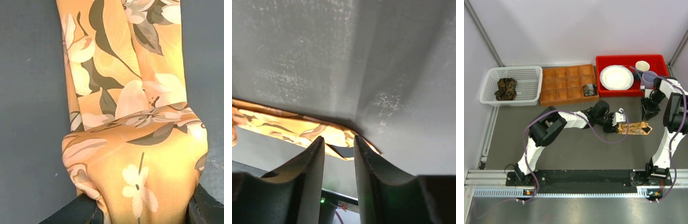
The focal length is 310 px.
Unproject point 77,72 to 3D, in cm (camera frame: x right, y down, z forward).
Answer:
(-1.7, -1.9, 15.6)

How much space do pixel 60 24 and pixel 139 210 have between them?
4.51 inches

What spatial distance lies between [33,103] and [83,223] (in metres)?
0.094

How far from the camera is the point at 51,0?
0.582ft

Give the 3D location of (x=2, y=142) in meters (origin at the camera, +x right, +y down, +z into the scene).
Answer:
(-0.055, 0.016, 0.162)

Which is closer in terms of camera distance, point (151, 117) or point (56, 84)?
point (151, 117)

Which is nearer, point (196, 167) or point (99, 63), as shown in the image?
point (196, 167)

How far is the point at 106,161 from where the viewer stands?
104 mm

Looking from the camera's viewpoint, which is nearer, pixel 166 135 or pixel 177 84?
pixel 166 135

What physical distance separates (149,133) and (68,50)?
2.81 inches

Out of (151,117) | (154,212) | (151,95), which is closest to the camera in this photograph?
(154,212)

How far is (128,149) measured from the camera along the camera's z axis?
0.105m

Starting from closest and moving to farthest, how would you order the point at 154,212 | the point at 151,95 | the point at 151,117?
the point at 154,212
the point at 151,117
the point at 151,95

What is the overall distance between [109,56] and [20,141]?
0.062 meters

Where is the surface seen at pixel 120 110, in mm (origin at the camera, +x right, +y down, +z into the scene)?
(5, 0, 148)

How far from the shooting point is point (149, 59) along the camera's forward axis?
15.4 cm

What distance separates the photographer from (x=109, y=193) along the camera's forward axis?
0.328 ft

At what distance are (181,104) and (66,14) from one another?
0.255ft

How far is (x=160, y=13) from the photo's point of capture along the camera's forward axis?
0.526ft

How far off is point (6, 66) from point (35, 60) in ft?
0.052

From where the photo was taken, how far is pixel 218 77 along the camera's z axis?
15.5cm

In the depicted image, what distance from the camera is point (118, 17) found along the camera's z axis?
16.0cm

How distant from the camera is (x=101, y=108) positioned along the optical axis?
0.493 feet
